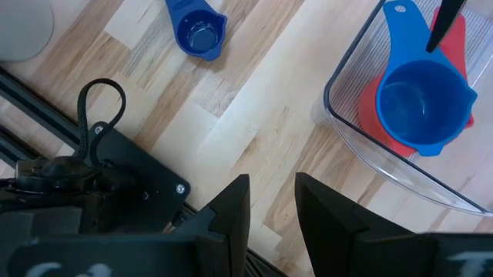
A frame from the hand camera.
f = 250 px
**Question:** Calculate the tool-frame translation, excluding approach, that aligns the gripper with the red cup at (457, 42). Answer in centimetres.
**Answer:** Right: 18.2 cm, up: 6.3 cm.

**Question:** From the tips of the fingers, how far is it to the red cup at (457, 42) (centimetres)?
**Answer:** ~24.3 cm.

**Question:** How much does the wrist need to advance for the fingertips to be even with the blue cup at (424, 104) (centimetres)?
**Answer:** ~16.1 cm.

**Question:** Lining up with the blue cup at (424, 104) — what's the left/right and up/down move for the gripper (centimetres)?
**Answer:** Right: 17.3 cm, up: 0.4 cm.

